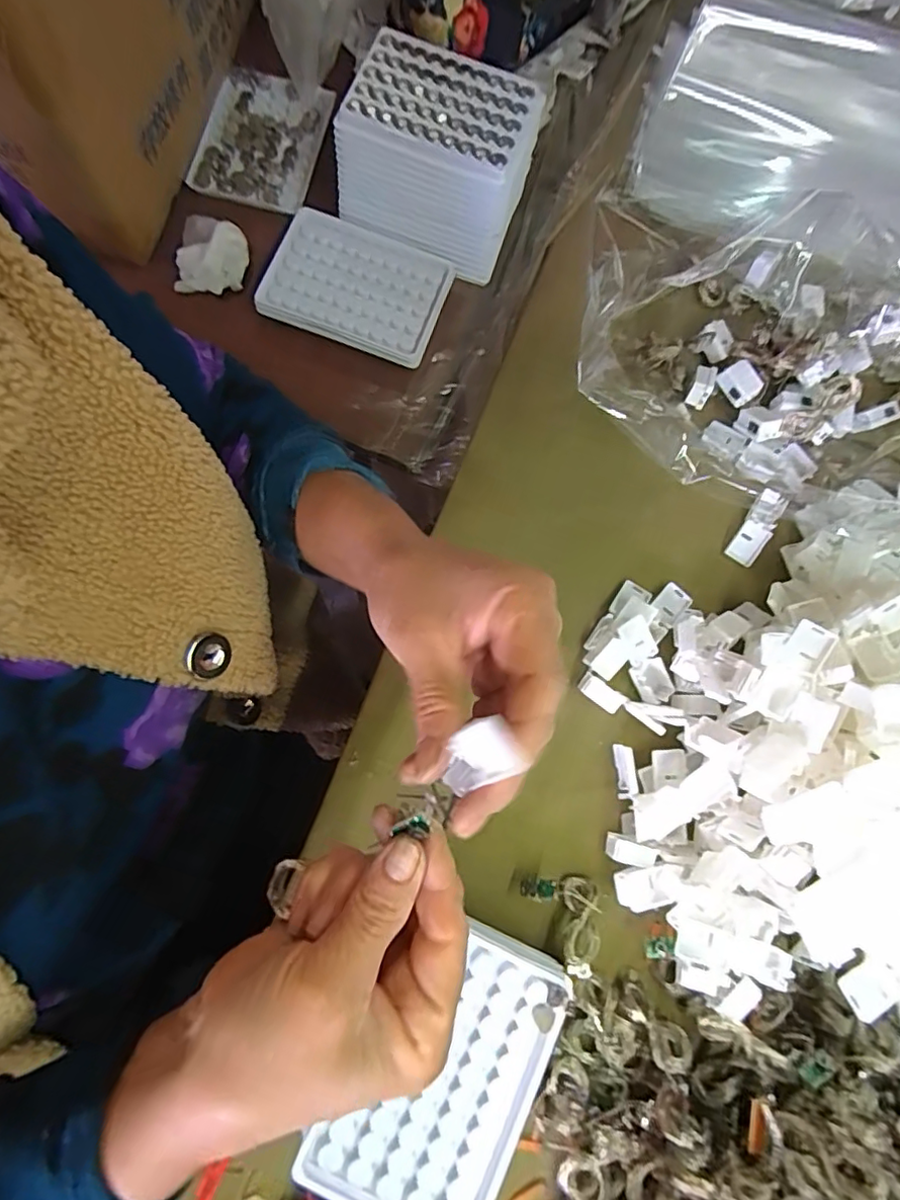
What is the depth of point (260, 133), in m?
0.46
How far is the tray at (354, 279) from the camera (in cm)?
43.9
